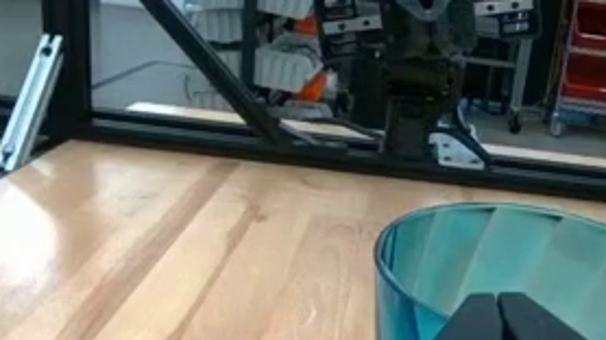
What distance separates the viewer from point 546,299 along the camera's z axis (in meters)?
0.21

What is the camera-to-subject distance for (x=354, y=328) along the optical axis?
1.490 feet

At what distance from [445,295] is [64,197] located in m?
0.50

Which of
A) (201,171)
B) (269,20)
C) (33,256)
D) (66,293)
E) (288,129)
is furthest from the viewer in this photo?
(269,20)

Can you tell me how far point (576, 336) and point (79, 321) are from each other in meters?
0.41

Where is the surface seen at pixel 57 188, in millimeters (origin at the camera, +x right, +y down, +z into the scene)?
(-208, 17, 657)

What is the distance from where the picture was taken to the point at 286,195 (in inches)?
26.58

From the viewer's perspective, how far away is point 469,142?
2.504 ft

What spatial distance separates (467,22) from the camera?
0.54 metres

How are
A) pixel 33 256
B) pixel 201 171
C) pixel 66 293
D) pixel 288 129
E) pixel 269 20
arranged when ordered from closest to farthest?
pixel 66 293, pixel 33 256, pixel 201 171, pixel 288 129, pixel 269 20

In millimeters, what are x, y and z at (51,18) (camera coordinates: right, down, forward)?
(-243, -149, 755)

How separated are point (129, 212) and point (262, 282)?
0.16 meters

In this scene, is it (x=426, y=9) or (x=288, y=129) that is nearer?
(x=426, y=9)

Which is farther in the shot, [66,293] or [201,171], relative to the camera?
[201,171]

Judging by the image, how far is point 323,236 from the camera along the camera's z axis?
590mm

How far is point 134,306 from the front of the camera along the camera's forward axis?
46.9cm

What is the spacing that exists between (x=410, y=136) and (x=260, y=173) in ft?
0.52

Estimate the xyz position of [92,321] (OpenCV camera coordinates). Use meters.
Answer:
(-0.124, 0.092, 0.449)

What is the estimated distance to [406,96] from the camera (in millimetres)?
728

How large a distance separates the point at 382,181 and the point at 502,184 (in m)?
0.13

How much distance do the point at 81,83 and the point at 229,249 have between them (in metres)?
0.32

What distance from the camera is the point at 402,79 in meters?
0.72
